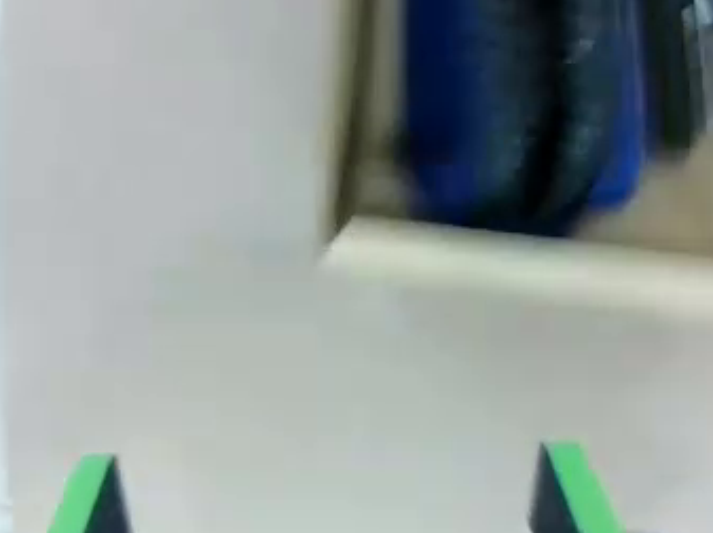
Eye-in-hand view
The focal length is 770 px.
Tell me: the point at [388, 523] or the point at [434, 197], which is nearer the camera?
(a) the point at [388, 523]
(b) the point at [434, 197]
(b) the point at [434, 197]
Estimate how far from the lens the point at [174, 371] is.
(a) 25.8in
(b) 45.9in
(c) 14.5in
(c) 14.5in
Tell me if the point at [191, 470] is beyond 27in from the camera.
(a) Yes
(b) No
(b) No
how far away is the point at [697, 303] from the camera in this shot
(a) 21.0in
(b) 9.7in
(b) 9.7in
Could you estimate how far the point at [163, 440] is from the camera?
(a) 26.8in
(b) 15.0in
(b) 15.0in
